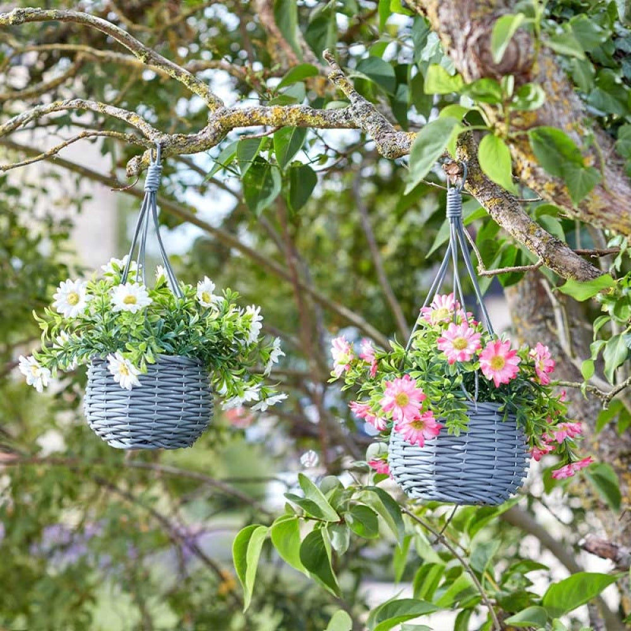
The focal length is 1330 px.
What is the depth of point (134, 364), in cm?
146.3
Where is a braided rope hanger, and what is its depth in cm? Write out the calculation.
Position in the image: (454, 257)
Edge pixels: (462, 162), (465, 395)
Size in the image = sqrt((465 - 462)^2 + (395 - 162)^2) = 233 px
Physical size ≈ 25.9 cm
Depth = focal length * physical size / size in the image = 1330 * 25.9 / 233 = 147.8 cm
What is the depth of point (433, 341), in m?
1.46
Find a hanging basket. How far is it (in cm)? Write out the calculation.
Position in the image: (486, 431)
Edge pixels: (464, 163), (464, 501)
Size in the image = 501 - 163 = 338 px
Physical size ≈ 36.8 cm
Depth = focal length * physical size / size in the image = 1330 * 36.8 / 338 = 144.8 cm
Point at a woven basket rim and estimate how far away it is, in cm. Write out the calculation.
Position in the image: (159, 359)
Edge pixels: (89, 359), (203, 362)
Size in the image = sqrt((203 - 89)^2 + (362 - 359)^2) = 114 px
Physical size ≈ 12.9 cm
Depth = focal length * physical size / size in the image = 1330 * 12.9 / 114 = 150.5 cm
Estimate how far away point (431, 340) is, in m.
1.46
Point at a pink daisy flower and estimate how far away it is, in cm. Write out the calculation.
Position in the image: (402, 398)
Edge pixels: (398, 420), (407, 375)
Size in the image = sqrt((407 - 398)^2 + (420 - 375)^2) = 46 px
Physical size ≈ 4.9 cm
Depth = focal length * physical size / size in the image = 1330 * 4.9 / 46 = 141.7 cm
